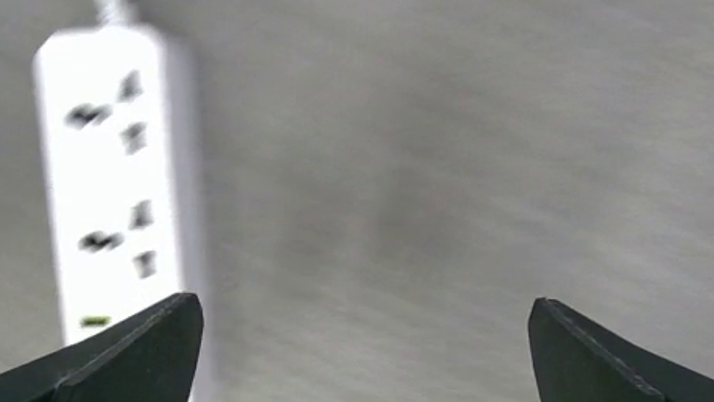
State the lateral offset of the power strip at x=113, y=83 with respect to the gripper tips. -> left by 9.6 cm
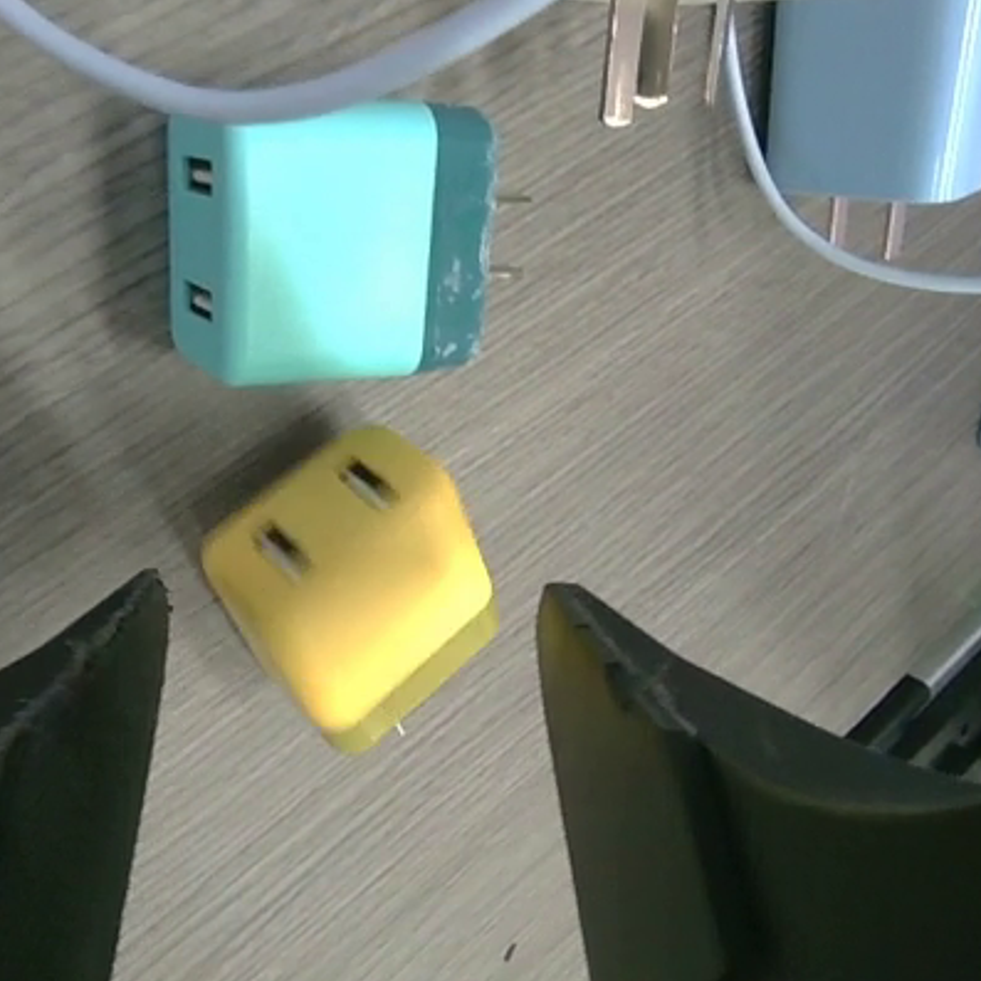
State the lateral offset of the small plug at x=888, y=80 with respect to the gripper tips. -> right by 10.6 cm
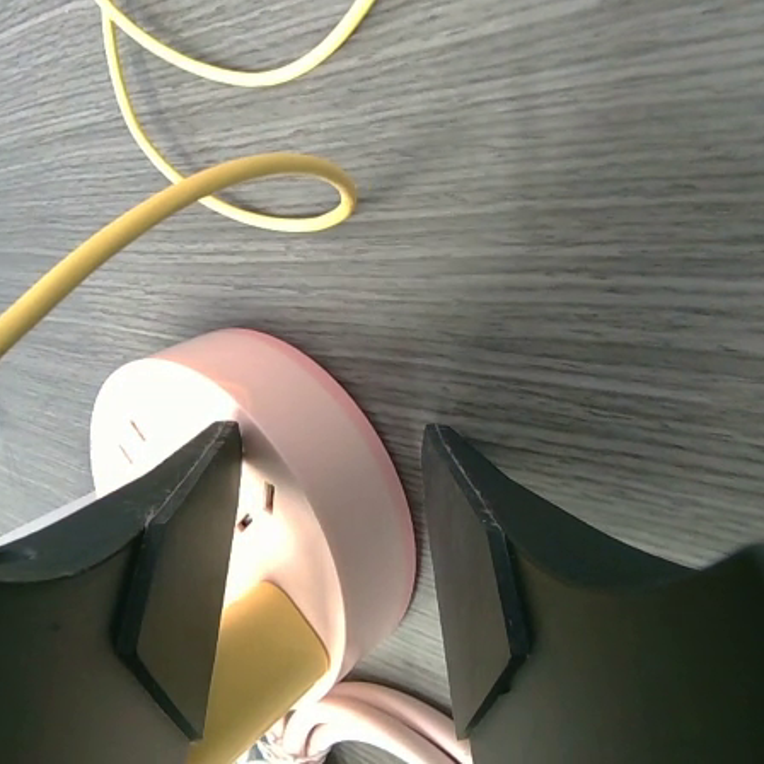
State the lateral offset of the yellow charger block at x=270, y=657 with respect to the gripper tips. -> left by 1.3 cm
